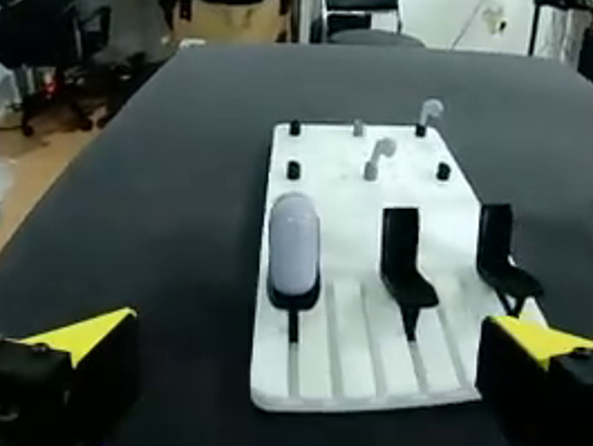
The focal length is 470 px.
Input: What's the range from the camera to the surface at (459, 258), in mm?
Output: The camera is 285 mm from the surface at (459, 258).
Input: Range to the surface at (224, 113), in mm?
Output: Depth: 494 mm.
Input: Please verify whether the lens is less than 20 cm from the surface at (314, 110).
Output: No.
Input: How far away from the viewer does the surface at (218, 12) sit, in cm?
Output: It's about 160.5 cm away.
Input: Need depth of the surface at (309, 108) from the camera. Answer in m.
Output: The depth is 0.506 m.
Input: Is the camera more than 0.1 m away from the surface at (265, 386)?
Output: Yes.
